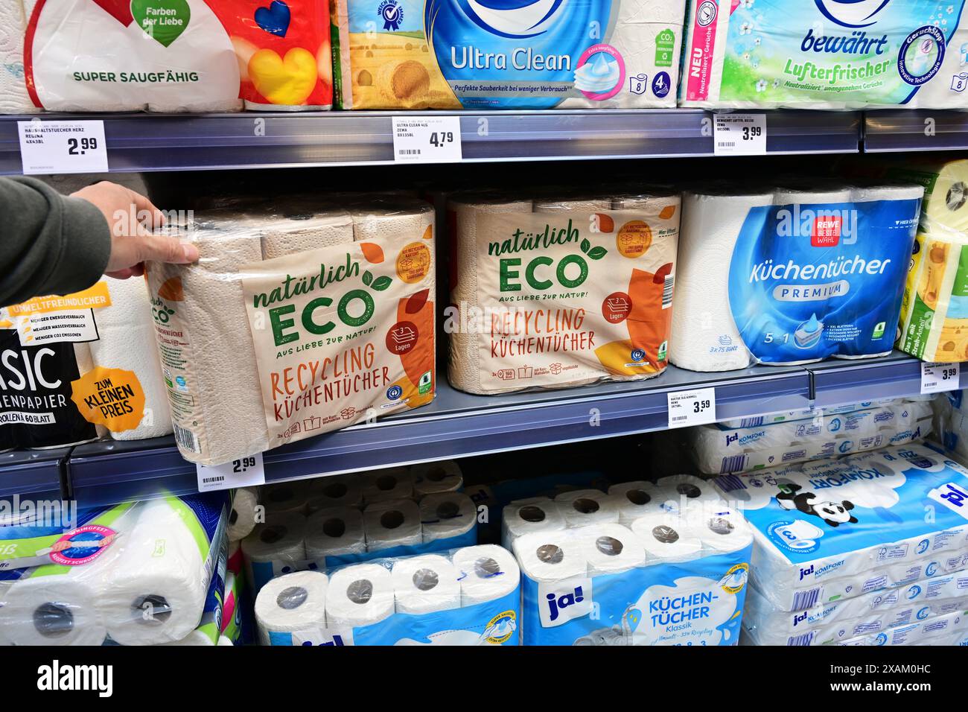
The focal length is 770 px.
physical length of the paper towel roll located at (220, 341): 0.23 m
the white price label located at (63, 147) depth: 0.67 m
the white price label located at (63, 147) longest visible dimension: 0.07 m
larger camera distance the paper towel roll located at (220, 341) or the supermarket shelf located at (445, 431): the supermarket shelf
